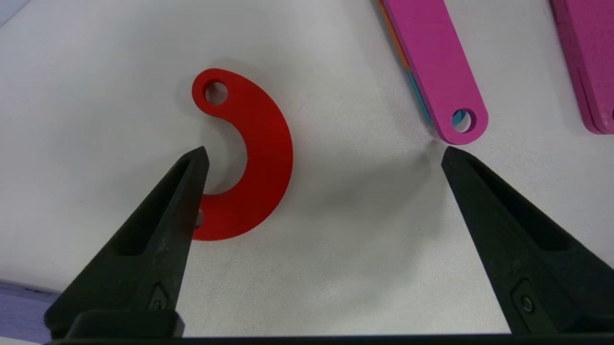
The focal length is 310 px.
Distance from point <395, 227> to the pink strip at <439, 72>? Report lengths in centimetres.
6.5 centimetres
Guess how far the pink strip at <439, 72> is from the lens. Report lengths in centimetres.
11.8 centimetres
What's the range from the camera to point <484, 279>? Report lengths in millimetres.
134 millimetres
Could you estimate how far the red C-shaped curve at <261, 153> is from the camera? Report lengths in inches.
4.9 inches
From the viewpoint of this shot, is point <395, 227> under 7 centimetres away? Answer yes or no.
No
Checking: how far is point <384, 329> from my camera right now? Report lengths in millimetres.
135 millimetres
